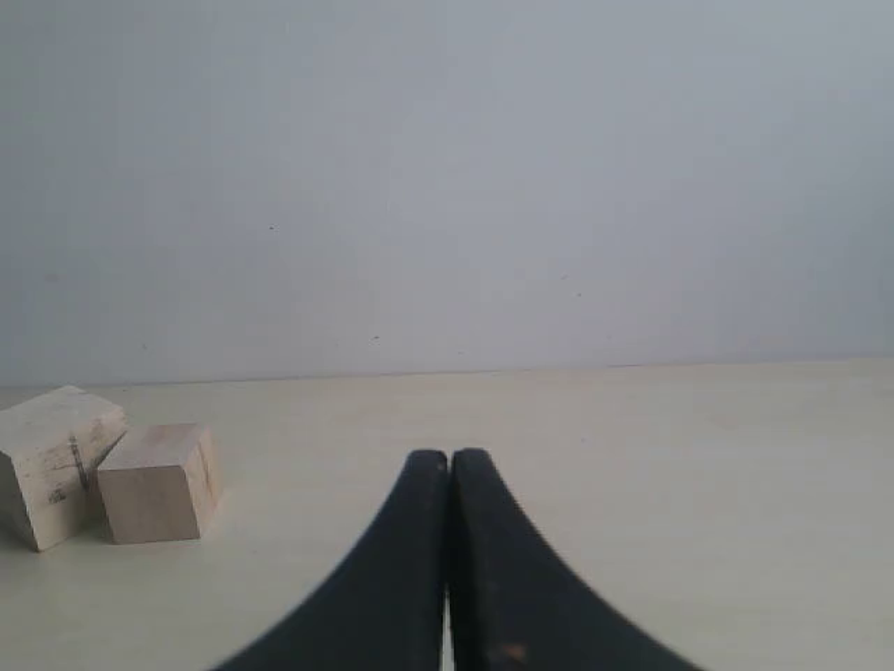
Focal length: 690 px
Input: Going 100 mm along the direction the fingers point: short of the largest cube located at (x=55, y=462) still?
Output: yes
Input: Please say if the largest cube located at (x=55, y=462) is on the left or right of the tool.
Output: My answer: left.
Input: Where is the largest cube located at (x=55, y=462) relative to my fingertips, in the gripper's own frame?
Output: The gripper should go 259 mm left, 189 mm down and 306 mm forward.
